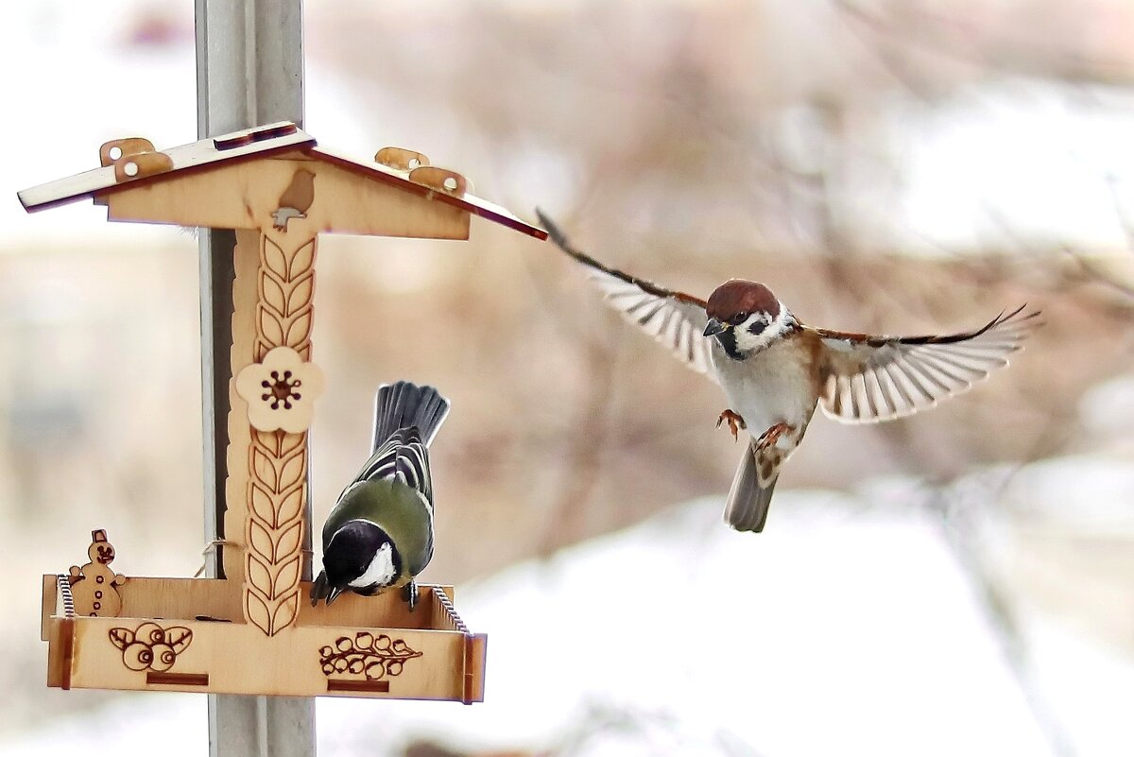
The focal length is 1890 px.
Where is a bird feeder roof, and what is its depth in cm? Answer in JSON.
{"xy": [249, 148], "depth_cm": 108.3}
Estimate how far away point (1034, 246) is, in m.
1.387
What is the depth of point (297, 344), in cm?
111.4
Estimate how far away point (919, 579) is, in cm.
139.9
